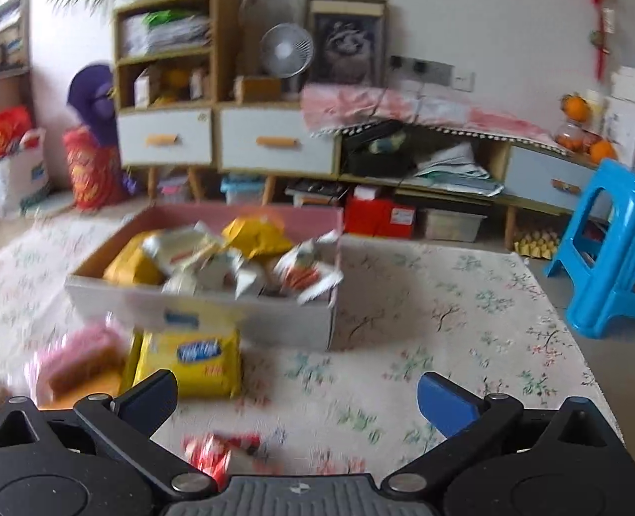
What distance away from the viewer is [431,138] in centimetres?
110.5

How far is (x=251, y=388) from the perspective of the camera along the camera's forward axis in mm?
254

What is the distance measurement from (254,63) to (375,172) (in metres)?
0.55

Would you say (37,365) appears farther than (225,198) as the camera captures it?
No

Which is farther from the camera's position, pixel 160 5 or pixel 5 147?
pixel 5 147

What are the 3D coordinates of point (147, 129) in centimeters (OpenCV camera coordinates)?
(-56.8, -44.5, 110.9)

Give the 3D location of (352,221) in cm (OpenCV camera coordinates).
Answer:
(11.5, -11.9, 119.9)

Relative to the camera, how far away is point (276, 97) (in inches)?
42.81

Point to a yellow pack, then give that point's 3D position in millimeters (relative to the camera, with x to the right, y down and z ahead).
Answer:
(190, 361), at (-89, 72, 242)

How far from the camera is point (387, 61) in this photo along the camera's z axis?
1.17 meters

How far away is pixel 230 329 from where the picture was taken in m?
0.29

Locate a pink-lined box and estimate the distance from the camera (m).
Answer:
(200, 304), 0.280 m

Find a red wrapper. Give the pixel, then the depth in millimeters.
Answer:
[220, 451], 166 millimeters

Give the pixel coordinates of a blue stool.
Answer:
[623, 252]

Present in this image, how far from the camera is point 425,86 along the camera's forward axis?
1199 millimetres

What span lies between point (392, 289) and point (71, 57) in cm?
174.6

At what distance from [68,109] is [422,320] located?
1787 millimetres

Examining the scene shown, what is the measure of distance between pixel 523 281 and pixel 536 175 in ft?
2.67

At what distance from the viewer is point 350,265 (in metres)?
0.42

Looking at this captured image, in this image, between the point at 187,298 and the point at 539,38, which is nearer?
the point at 187,298

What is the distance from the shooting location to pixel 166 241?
33.8cm
